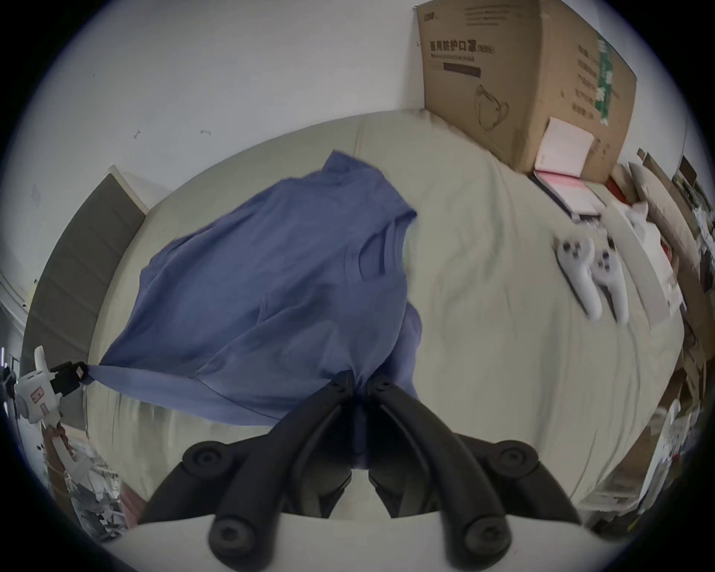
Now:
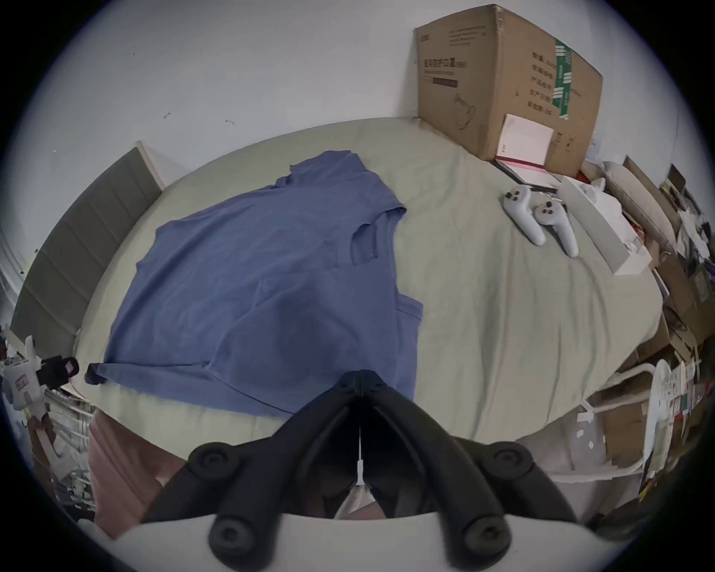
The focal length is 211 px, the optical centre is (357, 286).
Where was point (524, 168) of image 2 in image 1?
[563, 183]
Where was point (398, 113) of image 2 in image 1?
[401, 105]
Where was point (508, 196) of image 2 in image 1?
[566, 247]
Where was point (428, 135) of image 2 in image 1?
[445, 135]
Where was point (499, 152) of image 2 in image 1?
[538, 163]
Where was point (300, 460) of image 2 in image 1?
on the gripper
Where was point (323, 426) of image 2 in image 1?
on the gripper
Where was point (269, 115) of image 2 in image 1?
[250, 118]
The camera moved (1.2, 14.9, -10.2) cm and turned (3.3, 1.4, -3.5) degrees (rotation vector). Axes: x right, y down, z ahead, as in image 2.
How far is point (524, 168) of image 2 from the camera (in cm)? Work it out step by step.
In image 1: (563, 183)
Lens distortion: too large to triangulate
Depth by eye ≈ 42.4 cm
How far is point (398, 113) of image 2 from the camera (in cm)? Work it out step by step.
In image 1: (401, 105)
Lens distortion: too large to triangulate
Depth by eye ≈ 81.1 cm
